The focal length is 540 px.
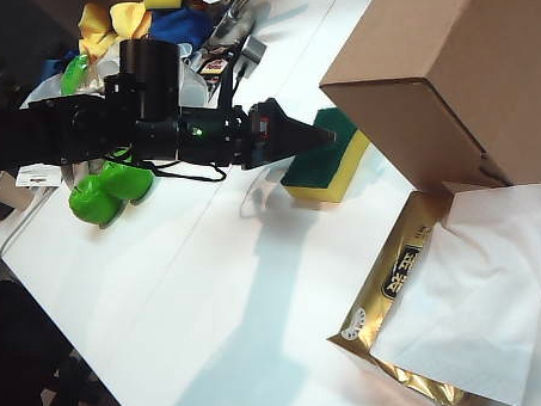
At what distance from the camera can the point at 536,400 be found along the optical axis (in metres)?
0.336

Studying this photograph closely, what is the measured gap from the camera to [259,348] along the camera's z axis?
20.30 inches

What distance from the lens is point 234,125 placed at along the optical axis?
53.9cm

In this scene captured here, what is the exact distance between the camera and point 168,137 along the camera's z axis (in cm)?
53.3

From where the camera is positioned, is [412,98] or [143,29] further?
[143,29]

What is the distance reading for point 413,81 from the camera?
300 mm

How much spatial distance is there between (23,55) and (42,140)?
378.8cm

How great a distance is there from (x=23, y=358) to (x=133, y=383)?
4.404 ft

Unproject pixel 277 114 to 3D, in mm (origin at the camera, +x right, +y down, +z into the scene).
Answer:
(7, -84, 517)

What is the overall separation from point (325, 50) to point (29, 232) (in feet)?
2.665

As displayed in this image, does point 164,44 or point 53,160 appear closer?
point 53,160

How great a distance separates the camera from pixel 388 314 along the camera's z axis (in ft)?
1.189

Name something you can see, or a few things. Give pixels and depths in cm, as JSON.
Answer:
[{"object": "table", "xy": [209, 312], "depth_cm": 59.7}]

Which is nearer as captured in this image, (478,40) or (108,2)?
(478,40)

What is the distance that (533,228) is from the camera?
1.101 ft

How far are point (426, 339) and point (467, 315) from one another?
0.028m

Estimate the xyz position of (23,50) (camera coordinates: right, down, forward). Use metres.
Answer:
(-1.738, -1.070, 3.788)

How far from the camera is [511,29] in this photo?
0.322 m
